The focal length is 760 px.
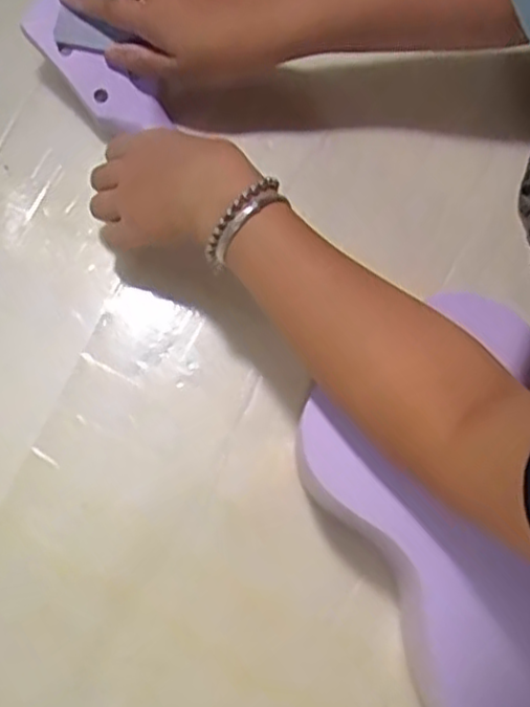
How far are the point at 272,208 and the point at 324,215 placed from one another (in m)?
0.138

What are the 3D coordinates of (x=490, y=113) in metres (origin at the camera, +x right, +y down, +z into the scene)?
(0.166, -0.177, 0.556)

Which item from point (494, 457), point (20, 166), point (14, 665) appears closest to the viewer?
point (494, 457)

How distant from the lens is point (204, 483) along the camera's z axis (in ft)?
1.616

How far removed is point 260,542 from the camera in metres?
0.485

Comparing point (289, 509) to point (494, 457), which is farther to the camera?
point (289, 509)

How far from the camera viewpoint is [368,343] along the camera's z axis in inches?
15.23

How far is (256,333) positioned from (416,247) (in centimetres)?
13.8

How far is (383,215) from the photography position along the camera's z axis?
0.540 m

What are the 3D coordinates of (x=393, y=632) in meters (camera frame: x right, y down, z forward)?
(0.077, 0.167, 0.472)

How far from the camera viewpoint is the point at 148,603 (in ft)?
1.548

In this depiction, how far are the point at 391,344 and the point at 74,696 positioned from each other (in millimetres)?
283

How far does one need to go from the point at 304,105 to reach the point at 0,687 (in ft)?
1.463

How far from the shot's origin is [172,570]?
47.8cm

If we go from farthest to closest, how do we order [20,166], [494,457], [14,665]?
[20,166], [14,665], [494,457]

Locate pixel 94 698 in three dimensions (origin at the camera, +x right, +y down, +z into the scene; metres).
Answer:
(-0.101, 0.204, 0.458)

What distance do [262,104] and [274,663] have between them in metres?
0.389

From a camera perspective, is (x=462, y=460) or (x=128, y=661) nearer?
(x=462, y=460)

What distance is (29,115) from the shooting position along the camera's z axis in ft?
1.780

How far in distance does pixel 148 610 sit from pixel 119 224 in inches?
9.45

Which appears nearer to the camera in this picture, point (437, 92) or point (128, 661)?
point (128, 661)

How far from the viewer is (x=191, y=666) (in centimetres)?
46.4

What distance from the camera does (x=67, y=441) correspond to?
0.490 meters
